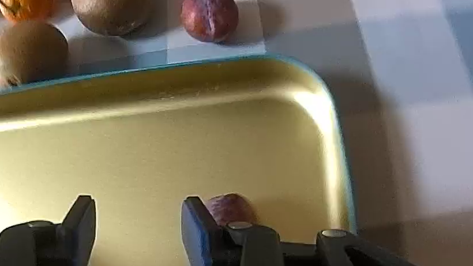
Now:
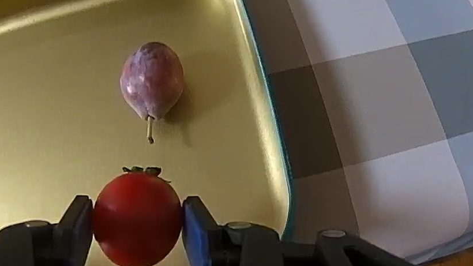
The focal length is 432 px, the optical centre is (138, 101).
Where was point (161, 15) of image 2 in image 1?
[244, 134]
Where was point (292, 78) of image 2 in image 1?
[380, 236]
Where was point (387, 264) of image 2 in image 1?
on the gripper
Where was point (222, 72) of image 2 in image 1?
[307, 222]
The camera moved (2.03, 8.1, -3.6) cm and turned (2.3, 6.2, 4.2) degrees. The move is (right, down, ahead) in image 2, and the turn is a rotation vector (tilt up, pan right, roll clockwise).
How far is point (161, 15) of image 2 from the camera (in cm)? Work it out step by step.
Match in image 1: (244, 134)
Lens distortion: small
Corrected for the turn = (244, 134) rotated by (-2.3, -6.2, -4.2) degrees = (199, 145)
Shift in y = 145 - 15 = 130 px
Pixels from centre = 145 - 101 = 44 px
Depth = (focal length · move down - pixels from centre · move ahead) / shift = (432 · 8.1 - 44 · (-3.6)) / 130 = (3499.2 - (-158.4)) / 130 = 3657.6 / 130 = 28.1 cm
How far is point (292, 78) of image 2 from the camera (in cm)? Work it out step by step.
Match in image 1: (380, 236)
Lens distortion: too large to triangulate
Depth by eye ≈ 23.2 cm
